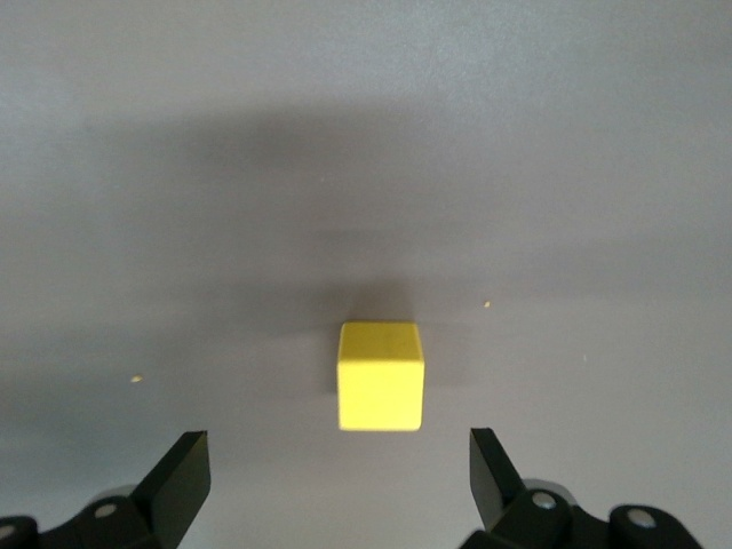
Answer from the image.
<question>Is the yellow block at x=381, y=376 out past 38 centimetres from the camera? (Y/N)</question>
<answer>N</answer>
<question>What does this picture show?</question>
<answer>A yellow cube sits on a grey surface in front of two black gripper fingers, with a few tiny yellow specks nearby.</answer>
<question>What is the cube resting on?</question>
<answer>The cube is resting on a plain grey surface.</answer>
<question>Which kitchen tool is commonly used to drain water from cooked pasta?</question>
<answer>A colander</answer>
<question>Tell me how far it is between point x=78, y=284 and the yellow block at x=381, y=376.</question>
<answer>20.5 centimetres</answer>
